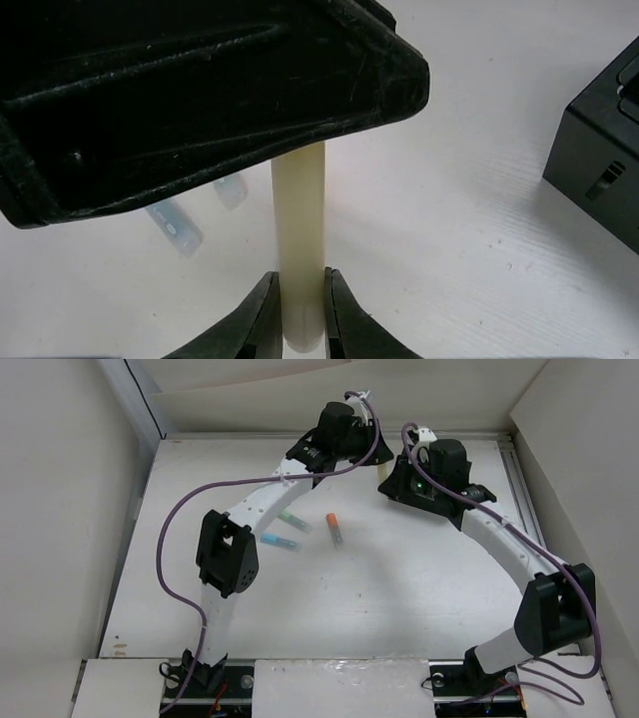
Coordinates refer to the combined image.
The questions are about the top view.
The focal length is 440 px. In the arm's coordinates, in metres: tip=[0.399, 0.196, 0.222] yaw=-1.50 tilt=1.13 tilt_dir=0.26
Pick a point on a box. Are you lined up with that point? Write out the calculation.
Box: pixel (615, 166)
Going straight down, the gripper lands at: (412, 301)
Gap right in the picture ≈ 0.116 m
Gap up in the picture ≈ 0.053 m
Picture right, in the arm's axes = (cos(yaw), sin(yaw)) = (cos(-1.50), sin(-1.50)) = (0.071, -0.997)
Picture up, in the arm's axes = (-sin(yaw), cos(yaw)) = (0.997, 0.071)
Move = gap right × picture right + gap up × picture up = 0.116 × (0.071, -0.997) + 0.053 × (0.997, 0.071) = (0.061, -0.112) m
New position = tip + move = (0.399, 0.196) + (0.061, -0.112) = (0.460, 0.084) m
Distance to move = √(0.061² + (-0.112)²) = 0.128 m
Lined up (within 0.02 m)? 0.128 ≥ 0.02, so no
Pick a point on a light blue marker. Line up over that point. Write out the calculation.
Light blue marker: pixel (176, 225)
Going straight down, the gripper lands at: (412, 301)
Gap right in the picture ≈ -0.220 m
Gap up in the picture ≈ 0.076 m
Picture right, in the arm's axes = (cos(yaw), sin(yaw)) = (cos(-1.50), sin(-1.50)) = (0.071, -0.997)
Picture up, in the arm's axes = (-sin(yaw), cos(yaw)) = (0.997, 0.071)
Move = gap right × picture right + gap up × picture up = -0.220 × (0.071, -0.997) + 0.076 × (0.997, 0.071) = (0.060, 0.225) m
New position = tip + move = (0.399, 0.196) + (0.060, 0.225) = (0.459, 0.421) m
Distance to move = √(0.060² + 0.225²) = 0.233 m
Lined up before the move (within 0.02 m)? 0.233 ≥ 0.02, so no
